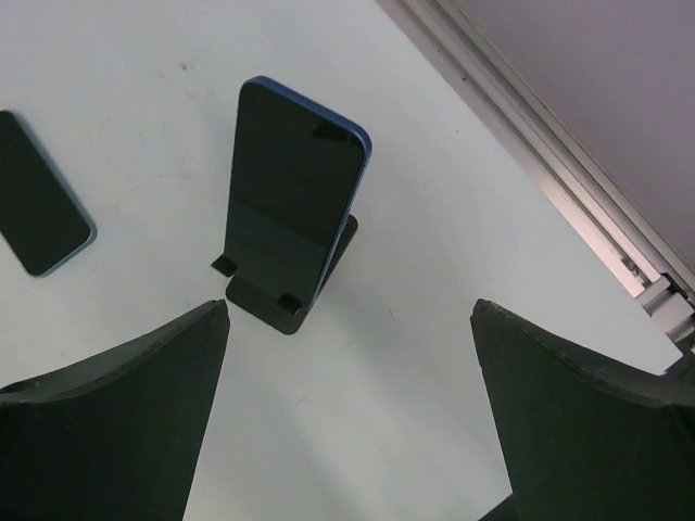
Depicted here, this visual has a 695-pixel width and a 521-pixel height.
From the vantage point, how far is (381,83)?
367 millimetres

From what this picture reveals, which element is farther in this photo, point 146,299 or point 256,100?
point 146,299

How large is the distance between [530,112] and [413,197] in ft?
0.445

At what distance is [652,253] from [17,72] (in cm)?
58.8

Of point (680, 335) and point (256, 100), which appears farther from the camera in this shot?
point (680, 335)

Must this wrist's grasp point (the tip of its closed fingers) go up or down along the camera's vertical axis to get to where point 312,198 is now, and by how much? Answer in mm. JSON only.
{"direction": "up", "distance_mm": 51}

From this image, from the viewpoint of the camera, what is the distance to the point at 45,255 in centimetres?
36.7

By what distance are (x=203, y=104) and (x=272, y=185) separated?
0.646 feet

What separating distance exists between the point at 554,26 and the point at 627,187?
146 mm

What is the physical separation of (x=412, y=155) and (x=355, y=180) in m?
0.171

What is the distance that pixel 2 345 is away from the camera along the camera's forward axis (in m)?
0.369

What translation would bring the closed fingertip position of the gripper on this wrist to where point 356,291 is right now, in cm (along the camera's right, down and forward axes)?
(0.5, 0.6, 20.6)

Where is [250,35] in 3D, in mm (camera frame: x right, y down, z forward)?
(-91, -205, 377)

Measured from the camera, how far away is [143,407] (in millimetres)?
92

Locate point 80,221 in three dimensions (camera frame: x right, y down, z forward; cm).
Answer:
(-23.7, -3.7, 36.7)

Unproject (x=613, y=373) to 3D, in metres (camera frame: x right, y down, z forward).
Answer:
(0.052, 0.022, 0.084)

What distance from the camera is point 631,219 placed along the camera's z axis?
0.359 meters

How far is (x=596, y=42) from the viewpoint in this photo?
0.310 m

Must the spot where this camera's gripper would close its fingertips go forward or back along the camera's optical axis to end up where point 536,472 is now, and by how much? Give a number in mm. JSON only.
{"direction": "back", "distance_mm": 50}

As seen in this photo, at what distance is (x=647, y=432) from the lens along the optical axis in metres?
0.062

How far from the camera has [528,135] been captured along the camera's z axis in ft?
1.213

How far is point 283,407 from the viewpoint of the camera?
35.2cm

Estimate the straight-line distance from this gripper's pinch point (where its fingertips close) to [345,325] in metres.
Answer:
0.207

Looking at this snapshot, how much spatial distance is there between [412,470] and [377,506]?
41 millimetres

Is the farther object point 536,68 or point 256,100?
point 536,68
